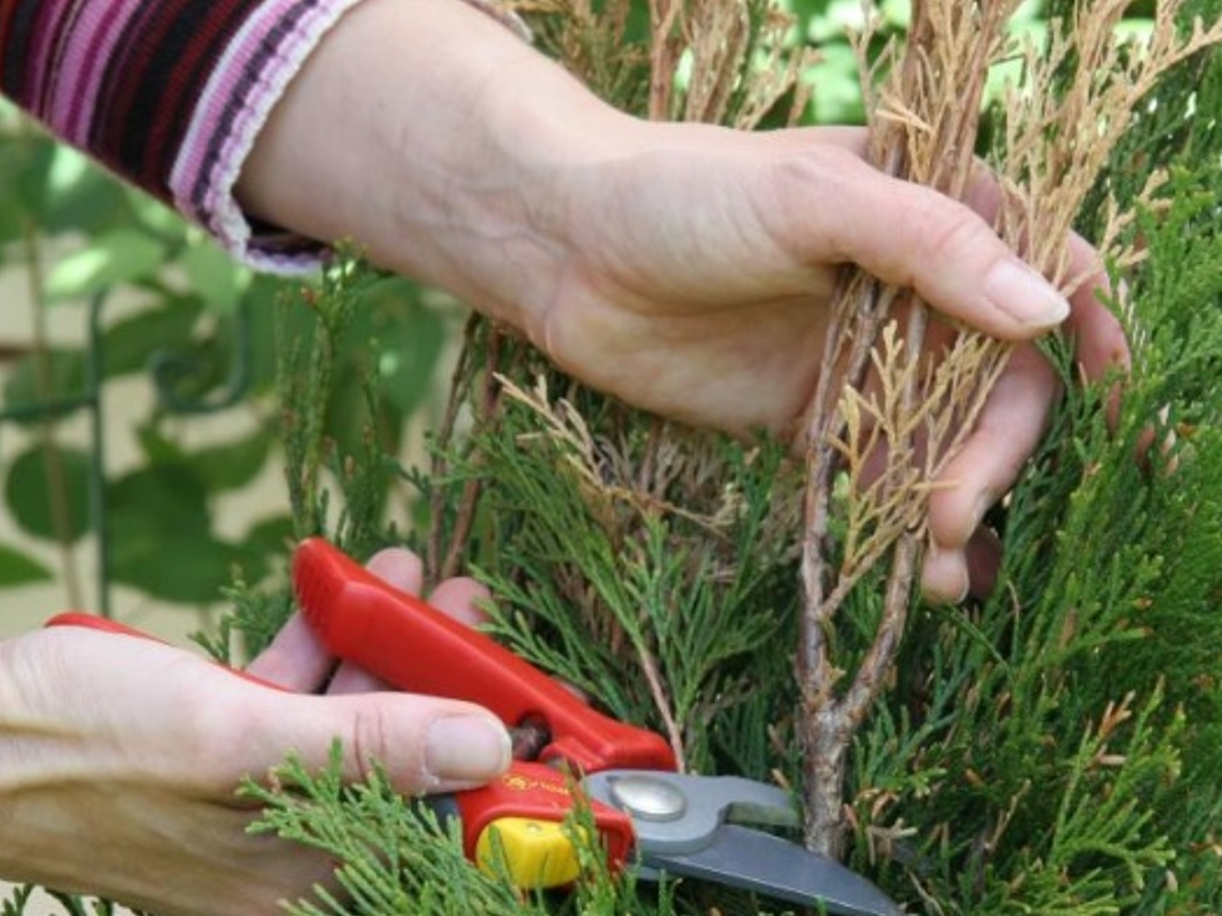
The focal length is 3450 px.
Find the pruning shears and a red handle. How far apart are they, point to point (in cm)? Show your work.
Pruning shears: at (566, 758), depth ≈ 75.4 cm
Red handle: at (456, 662), depth ≈ 77.7 cm
Difference across the image ≈ 3.1 cm
Depth difference = 77.7 − 75.4 = 2.3 cm
Total distance = √(difference across the image² + depth difference²) = √(3.1² + 2.3²) = 3.9 cm
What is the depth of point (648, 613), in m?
0.79
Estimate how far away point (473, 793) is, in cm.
73.0
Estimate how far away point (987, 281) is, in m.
0.73
